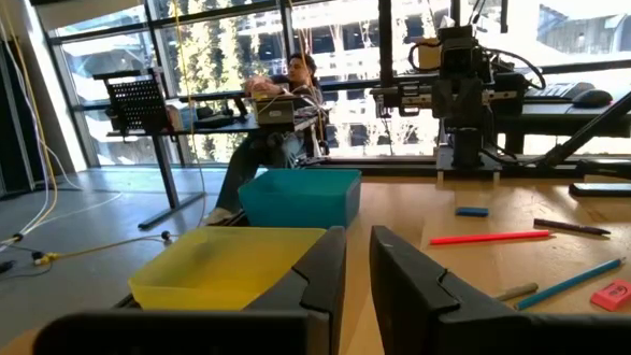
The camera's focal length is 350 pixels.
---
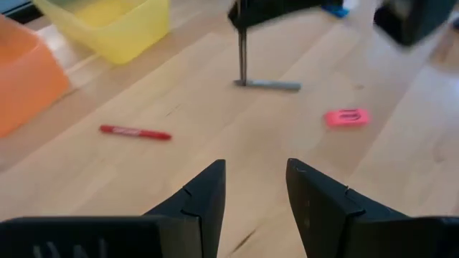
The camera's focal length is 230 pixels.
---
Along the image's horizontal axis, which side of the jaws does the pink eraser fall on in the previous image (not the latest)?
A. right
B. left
A.
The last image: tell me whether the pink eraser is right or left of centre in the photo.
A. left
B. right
B.
